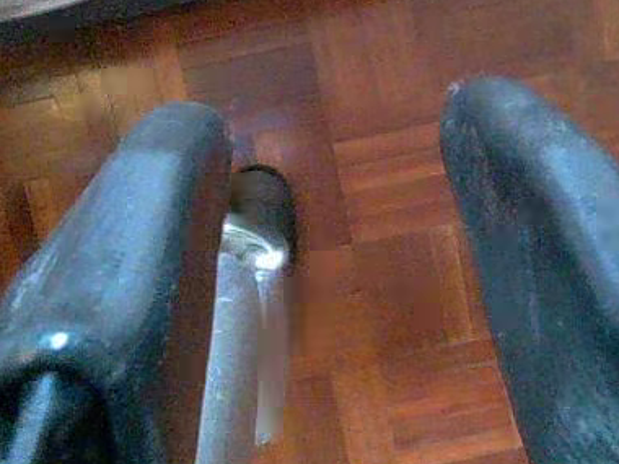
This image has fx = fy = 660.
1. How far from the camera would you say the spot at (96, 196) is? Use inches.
approx. 2.7 in
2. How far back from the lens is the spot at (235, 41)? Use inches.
approx. 25.3 in
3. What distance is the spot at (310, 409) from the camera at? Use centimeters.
approx. 72.7 cm
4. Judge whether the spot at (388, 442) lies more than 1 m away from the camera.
nope
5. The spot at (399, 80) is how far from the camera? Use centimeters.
approx. 64.9 cm
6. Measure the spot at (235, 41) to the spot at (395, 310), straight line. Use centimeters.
approx. 32.3 cm
